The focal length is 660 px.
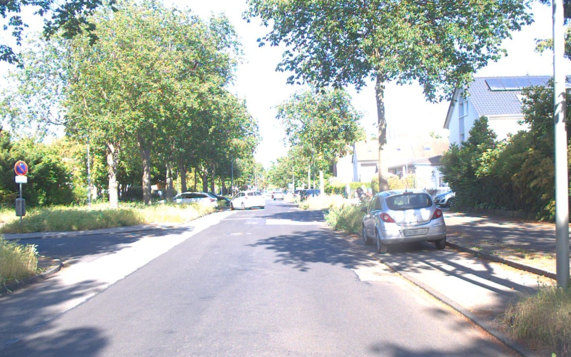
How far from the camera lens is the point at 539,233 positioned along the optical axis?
17101 millimetres

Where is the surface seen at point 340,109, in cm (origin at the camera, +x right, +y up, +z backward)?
(418, 497, -5041)

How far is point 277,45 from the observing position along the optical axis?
24.3 meters

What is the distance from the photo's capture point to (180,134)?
4644 cm

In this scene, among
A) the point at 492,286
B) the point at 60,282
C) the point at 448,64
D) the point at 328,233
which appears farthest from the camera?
the point at 328,233

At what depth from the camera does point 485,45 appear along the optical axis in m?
21.5

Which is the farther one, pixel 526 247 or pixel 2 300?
pixel 526 247

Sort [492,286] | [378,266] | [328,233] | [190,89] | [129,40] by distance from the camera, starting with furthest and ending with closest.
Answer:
[190,89] > [129,40] > [328,233] > [378,266] > [492,286]

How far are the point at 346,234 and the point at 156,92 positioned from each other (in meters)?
12.4

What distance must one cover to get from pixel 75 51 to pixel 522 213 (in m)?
19.3

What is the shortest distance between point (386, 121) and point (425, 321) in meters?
15.8

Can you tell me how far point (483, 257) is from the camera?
13833 millimetres

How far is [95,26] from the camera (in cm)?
1526

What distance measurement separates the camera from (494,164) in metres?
25.3

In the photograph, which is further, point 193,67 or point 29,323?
point 193,67

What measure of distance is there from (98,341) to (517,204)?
21828 mm

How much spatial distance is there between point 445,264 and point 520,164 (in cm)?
1277

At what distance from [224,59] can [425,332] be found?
117 ft

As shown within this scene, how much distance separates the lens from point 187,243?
1942 cm

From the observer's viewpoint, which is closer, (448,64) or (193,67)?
(448,64)

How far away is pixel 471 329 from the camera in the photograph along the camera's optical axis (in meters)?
7.48

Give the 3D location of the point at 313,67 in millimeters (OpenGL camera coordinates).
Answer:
(942, 3557, -22255)

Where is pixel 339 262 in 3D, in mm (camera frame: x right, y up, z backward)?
(1188, -1738, -14435)
